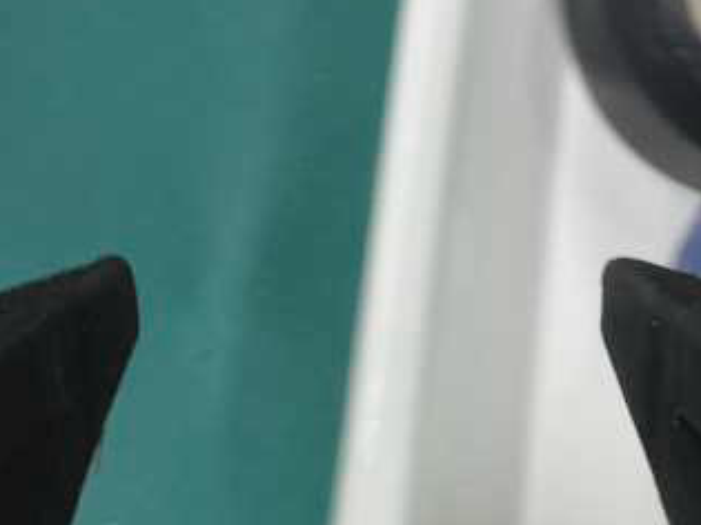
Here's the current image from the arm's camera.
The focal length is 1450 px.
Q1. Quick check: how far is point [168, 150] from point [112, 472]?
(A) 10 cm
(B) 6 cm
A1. B

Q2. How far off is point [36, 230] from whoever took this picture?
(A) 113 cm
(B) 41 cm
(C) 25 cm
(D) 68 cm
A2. C

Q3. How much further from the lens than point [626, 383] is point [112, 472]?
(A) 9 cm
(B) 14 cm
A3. A

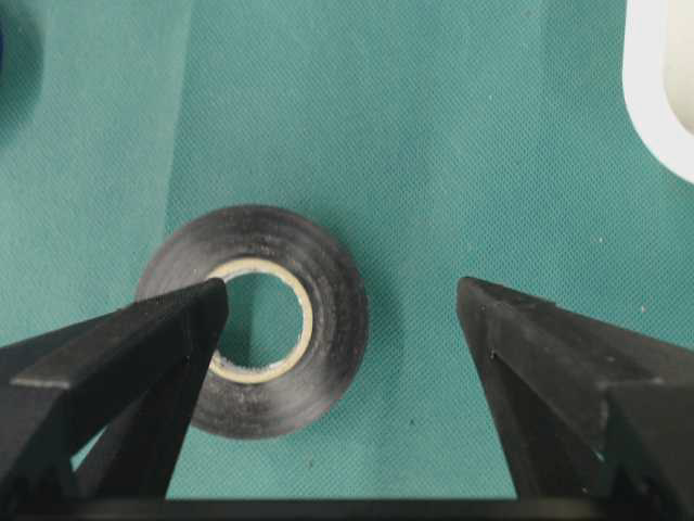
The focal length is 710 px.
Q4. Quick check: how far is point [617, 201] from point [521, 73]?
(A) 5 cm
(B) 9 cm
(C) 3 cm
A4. A

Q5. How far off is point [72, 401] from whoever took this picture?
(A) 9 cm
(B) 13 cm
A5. A

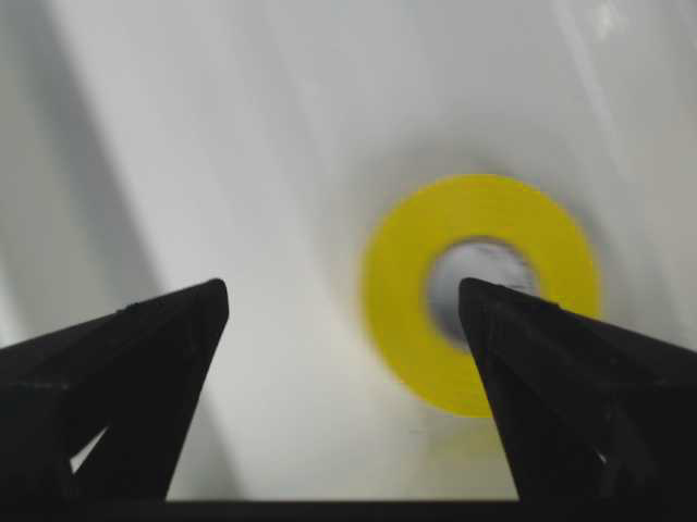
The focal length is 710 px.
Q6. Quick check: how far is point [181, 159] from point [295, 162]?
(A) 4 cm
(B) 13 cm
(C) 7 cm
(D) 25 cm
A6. A

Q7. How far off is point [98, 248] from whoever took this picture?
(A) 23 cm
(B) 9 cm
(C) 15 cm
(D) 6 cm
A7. A

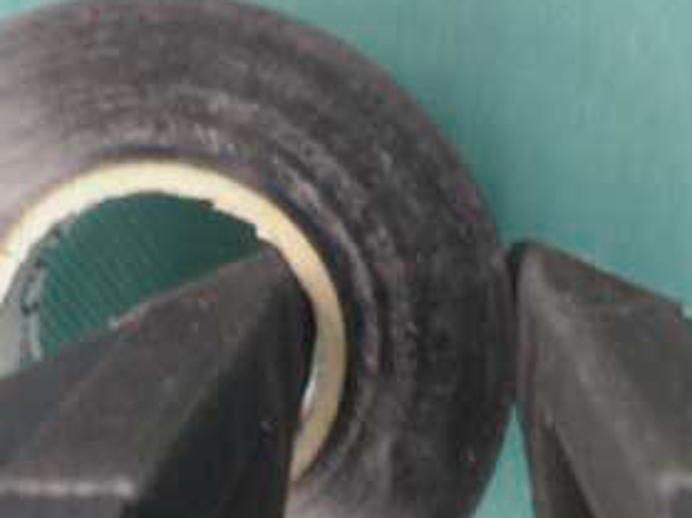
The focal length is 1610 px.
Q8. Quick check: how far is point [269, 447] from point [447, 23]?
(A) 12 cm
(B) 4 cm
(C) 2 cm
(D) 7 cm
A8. D

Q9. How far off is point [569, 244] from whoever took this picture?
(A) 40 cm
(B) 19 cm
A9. B

